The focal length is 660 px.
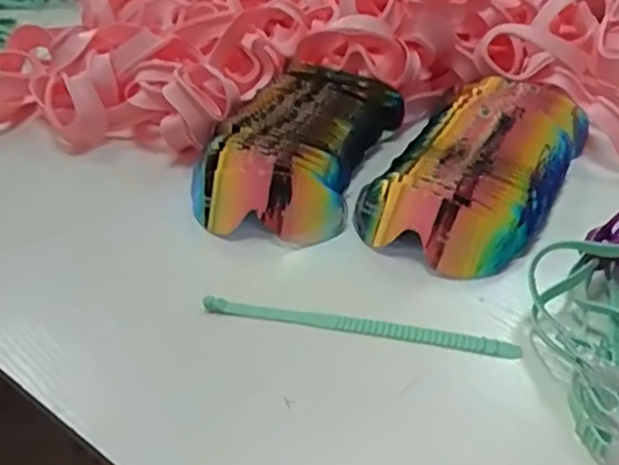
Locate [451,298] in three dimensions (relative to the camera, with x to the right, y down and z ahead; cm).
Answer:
(10.2, 4.7, 46.6)

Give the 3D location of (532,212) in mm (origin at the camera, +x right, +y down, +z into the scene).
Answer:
(176, -16, 512)

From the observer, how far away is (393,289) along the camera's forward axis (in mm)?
484

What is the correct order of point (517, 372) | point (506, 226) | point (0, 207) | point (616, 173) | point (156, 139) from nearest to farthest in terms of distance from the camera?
point (517, 372)
point (506, 226)
point (616, 173)
point (156, 139)
point (0, 207)

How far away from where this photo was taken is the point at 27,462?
1215mm

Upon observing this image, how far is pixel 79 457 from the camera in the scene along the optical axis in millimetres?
1220

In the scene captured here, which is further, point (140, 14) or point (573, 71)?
point (140, 14)

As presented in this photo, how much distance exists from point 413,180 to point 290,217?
0.342 ft

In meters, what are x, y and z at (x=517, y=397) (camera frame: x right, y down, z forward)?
(0.134, 0.106, 0.419)

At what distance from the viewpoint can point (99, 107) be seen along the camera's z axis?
62.6cm

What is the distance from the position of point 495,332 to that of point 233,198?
22.2 cm

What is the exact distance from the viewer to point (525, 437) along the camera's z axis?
430 mm

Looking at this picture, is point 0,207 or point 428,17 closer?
point 428,17

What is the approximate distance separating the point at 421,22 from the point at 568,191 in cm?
22.6

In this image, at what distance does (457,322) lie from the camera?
0.459 m

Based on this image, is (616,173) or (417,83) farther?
(417,83)

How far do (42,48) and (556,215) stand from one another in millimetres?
538

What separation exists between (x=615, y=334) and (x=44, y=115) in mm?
546

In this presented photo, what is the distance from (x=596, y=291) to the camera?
45.9 centimetres

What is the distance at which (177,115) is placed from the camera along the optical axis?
58.2 cm

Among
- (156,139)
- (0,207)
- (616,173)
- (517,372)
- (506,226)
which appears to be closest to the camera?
(517,372)

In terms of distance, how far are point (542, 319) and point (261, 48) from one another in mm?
411

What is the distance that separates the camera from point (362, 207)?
53.1 centimetres
